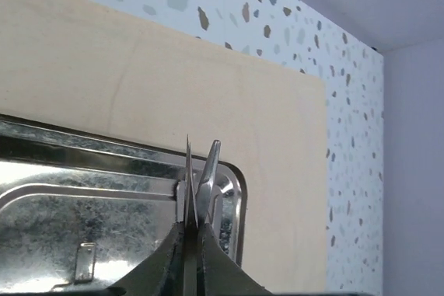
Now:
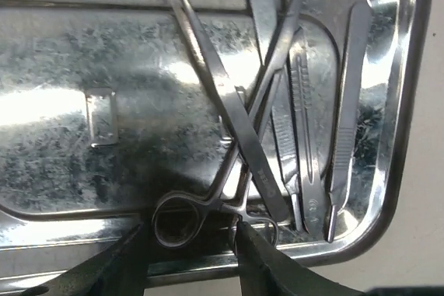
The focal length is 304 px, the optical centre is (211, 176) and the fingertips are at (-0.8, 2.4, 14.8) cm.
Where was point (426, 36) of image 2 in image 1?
[246, 207]
